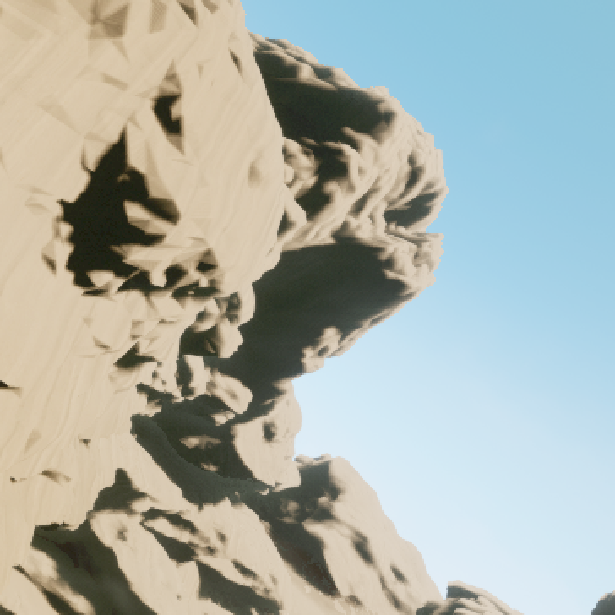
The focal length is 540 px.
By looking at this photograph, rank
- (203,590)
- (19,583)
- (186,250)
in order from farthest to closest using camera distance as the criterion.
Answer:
(203,590) > (19,583) > (186,250)

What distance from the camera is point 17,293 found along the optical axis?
13630 millimetres

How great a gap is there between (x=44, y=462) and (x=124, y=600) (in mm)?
28352

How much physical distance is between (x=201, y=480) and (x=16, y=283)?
49.5 m

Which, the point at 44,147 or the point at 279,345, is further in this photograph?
the point at 279,345

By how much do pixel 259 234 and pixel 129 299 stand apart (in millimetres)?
6579

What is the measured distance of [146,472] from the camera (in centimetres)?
4203

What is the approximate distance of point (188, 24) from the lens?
16.4m

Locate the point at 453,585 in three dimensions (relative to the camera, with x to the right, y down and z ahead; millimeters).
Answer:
(14217, 27620, 57325)

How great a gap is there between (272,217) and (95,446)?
16.2m

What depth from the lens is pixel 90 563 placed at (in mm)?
39825

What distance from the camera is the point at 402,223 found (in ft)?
174

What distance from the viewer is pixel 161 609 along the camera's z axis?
37.7 meters

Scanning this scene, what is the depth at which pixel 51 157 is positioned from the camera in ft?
44.3

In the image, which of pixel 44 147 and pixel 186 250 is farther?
pixel 186 250

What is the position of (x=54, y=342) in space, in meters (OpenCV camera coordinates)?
(-7.18, 0.95, 14.64)

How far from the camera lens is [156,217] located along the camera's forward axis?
16537 mm

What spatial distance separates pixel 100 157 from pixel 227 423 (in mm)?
45632

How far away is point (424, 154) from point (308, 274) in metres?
14.4

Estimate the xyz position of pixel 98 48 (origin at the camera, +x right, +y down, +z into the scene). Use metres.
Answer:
(-5.40, -6.71, 13.16)

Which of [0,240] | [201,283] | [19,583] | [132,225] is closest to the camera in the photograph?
[0,240]

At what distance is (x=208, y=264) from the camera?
62.6 ft
